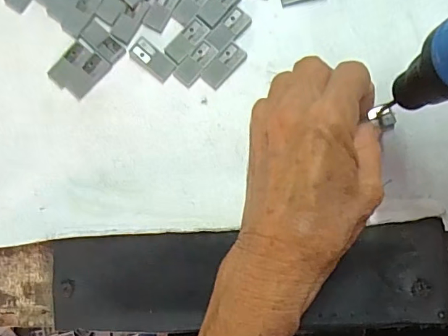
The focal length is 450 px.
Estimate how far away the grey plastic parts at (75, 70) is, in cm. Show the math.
Edges: (95, 52), (62, 89)
Real size ≈ 2.9 cm
Size in the image = √((95 - 62)² + (89 - 52)²) = 50 px
Distance = focal length × real size / size in the image = 450 × 2.9 / 50 = 26.1 cm
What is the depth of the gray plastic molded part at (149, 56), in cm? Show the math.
Edges: (134, 44), (171, 74)
Real size ≈ 2.9 cm
Size in the image = √((171 - 134)² + (74 - 44)²) = 48 px
Distance = focal length × real size / size in the image = 450 × 2.9 / 48 = 27.2 cm
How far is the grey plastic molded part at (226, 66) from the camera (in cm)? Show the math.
Edges: (206, 83), (241, 48)
Real size ≈ 2.9 cm
Size in the image = √((241 - 206)² + (83 - 48)²) = 49 px
Distance = focal length × real size / size in the image = 450 × 2.9 / 49 = 26.6 cm
